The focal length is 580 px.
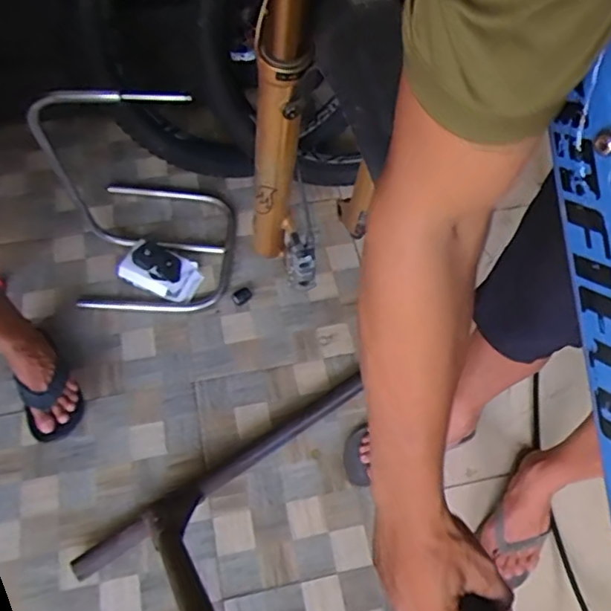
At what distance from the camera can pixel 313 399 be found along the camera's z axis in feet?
3.801

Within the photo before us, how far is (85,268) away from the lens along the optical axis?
4.144ft

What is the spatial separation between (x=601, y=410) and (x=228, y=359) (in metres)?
0.896

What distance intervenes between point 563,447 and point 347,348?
444 mm

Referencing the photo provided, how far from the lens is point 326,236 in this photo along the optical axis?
4.366 feet

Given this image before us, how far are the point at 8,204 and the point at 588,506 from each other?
1.365 metres

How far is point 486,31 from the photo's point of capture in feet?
0.747

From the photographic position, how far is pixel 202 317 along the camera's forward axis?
121.5 centimetres

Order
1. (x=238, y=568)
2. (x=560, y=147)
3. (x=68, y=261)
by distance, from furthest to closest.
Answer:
1. (x=68, y=261)
2. (x=238, y=568)
3. (x=560, y=147)

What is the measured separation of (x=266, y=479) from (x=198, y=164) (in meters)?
0.695

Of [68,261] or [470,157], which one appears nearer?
[470,157]

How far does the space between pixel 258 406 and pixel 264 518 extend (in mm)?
208

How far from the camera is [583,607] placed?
3.321ft

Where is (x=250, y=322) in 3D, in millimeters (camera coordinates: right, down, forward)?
(-116, 35, 1211)

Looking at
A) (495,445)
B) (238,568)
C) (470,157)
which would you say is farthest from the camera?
(495,445)

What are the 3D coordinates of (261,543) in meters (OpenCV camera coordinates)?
(-0.078, 0.421, 1.024)

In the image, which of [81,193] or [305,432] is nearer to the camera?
[305,432]

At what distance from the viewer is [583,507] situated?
108.6 cm

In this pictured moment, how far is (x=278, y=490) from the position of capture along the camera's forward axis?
1.063 m

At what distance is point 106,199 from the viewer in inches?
52.43

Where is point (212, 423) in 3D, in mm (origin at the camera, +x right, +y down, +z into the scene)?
(-179, 227, 1115)

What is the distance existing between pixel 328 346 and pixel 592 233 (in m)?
0.907

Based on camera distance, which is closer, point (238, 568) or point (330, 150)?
point (238, 568)
